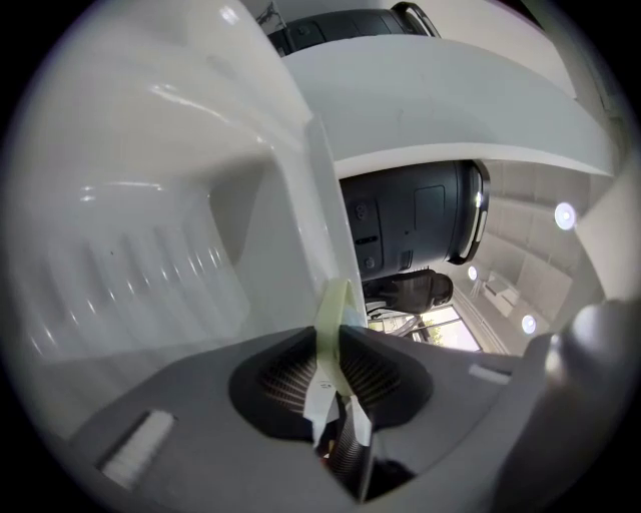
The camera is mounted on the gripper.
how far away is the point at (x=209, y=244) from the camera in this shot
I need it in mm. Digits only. 87
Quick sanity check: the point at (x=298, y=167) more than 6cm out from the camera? yes
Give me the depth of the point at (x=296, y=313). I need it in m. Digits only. 0.121
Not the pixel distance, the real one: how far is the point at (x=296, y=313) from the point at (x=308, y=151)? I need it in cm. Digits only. 16.6
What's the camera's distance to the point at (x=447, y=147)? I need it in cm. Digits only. 16.5
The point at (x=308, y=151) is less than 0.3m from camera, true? yes
